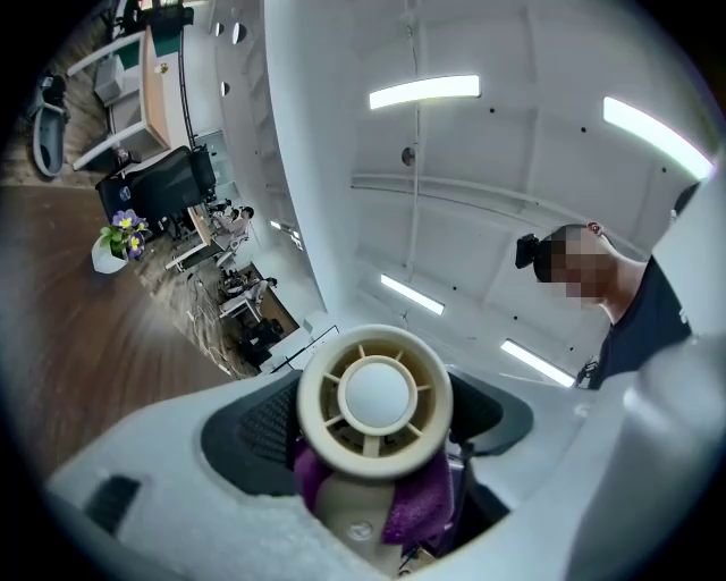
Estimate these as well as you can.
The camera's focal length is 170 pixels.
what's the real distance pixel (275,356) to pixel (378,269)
305.1 cm
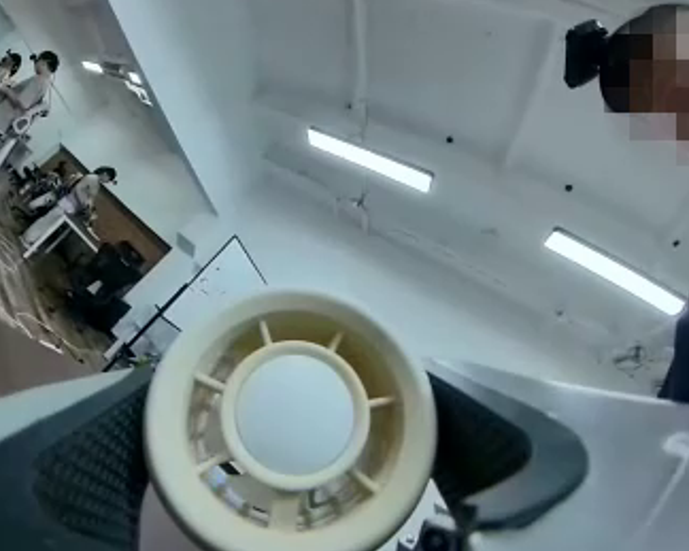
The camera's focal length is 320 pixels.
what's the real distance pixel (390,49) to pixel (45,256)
496.9 cm
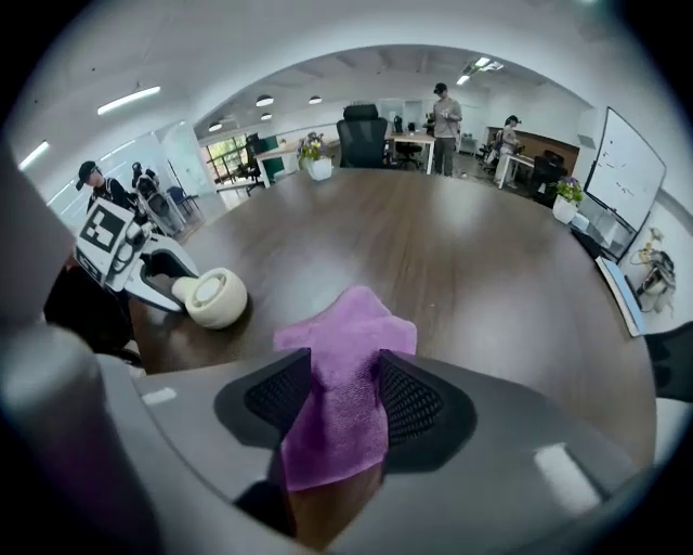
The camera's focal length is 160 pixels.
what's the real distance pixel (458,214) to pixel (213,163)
612.4 cm
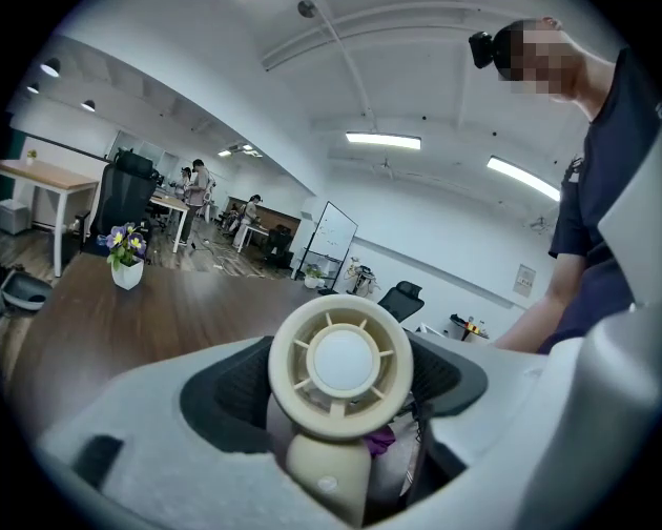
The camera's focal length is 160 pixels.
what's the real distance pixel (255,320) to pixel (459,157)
344.5 cm
